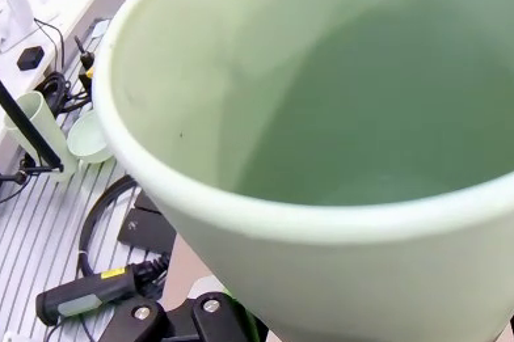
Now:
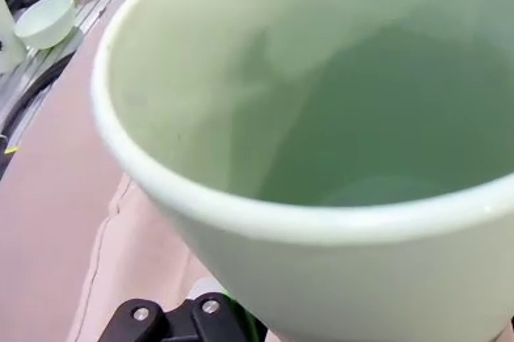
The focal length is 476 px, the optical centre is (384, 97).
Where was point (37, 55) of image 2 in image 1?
[89, 168]
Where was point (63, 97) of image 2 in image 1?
[186, 268]
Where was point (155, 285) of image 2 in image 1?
out of view
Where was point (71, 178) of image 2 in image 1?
hidden
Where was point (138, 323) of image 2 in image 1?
on the gripper
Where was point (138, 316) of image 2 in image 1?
on the gripper
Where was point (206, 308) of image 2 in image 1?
on the gripper
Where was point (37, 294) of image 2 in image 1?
out of view
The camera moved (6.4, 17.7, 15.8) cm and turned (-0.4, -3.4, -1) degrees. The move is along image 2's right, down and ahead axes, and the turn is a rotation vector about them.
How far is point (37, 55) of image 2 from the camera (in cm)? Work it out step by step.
Same point in image 1: (89, 168)
Lens distortion: too large to triangulate
Estimated depth ≈ 60.8 cm
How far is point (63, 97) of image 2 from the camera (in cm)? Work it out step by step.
Same point in image 1: (186, 268)
Lens distortion: too large to triangulate
Estimated depth ≈ 31.5 cm
